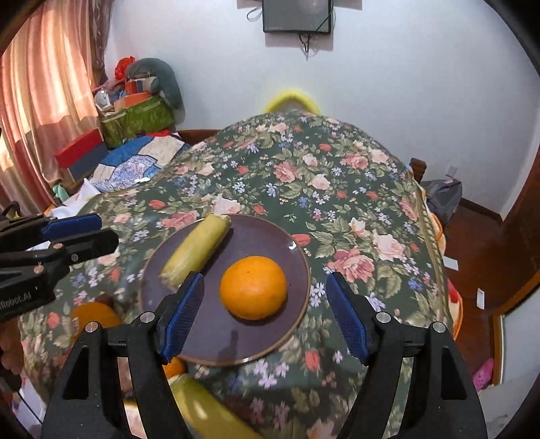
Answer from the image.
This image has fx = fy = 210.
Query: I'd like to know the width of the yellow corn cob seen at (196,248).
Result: Probably around 38 millimeters.
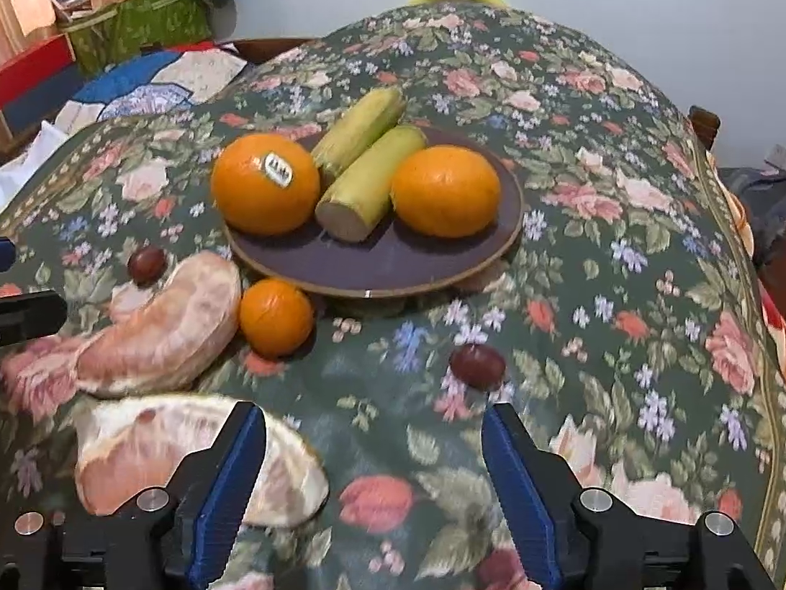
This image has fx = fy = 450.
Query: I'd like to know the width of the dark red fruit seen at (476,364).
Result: Probably around 28 millimeters.
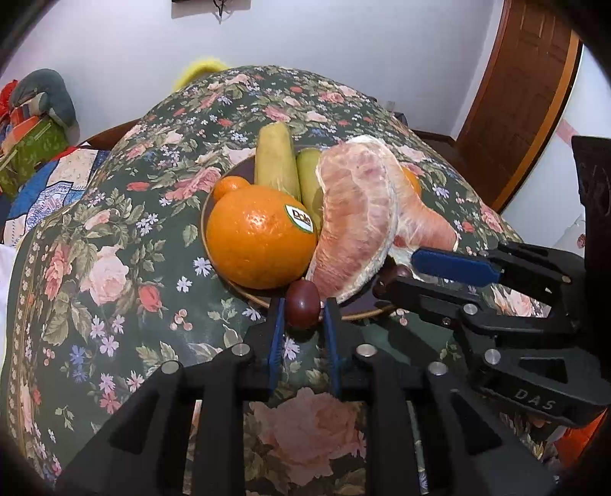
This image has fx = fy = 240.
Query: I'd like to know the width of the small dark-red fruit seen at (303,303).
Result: Probably around 18 millimeters.
